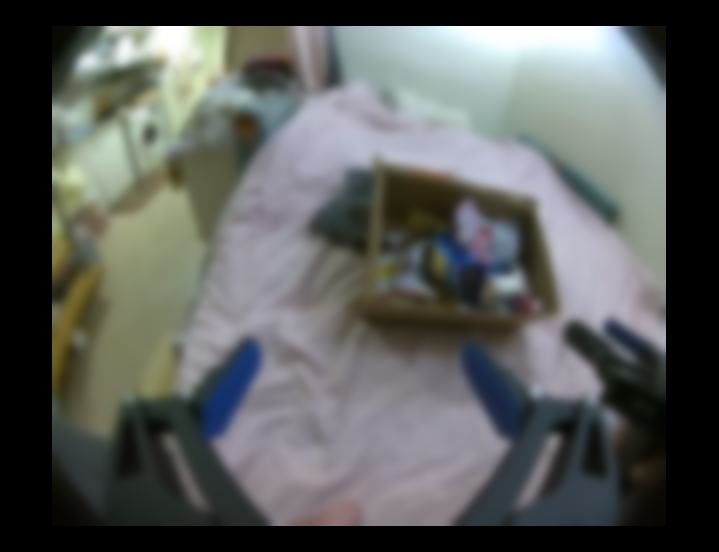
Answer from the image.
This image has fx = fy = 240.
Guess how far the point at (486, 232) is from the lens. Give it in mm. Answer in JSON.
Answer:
{"estimate_mm": 315}
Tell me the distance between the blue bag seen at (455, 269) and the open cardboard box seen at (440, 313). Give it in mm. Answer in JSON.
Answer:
{"estimate_mm": 53}
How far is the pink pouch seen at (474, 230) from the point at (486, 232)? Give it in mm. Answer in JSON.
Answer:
{"estimate_mm": 44}
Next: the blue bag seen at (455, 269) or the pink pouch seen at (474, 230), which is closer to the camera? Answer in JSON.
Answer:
{"estimate": "blue bag"}
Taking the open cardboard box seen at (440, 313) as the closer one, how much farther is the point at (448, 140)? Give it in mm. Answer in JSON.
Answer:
{"estimate_mm": 653}
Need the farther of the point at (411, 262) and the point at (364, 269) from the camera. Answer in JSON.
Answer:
{"estimate": "point at (364, 269)"}
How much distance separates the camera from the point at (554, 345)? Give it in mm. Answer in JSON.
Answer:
{"estimate_mm": 294}
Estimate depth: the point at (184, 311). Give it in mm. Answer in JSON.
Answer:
{"estimate_mm": 786}
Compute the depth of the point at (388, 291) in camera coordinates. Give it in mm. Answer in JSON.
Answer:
{"estimate_mm": 276}
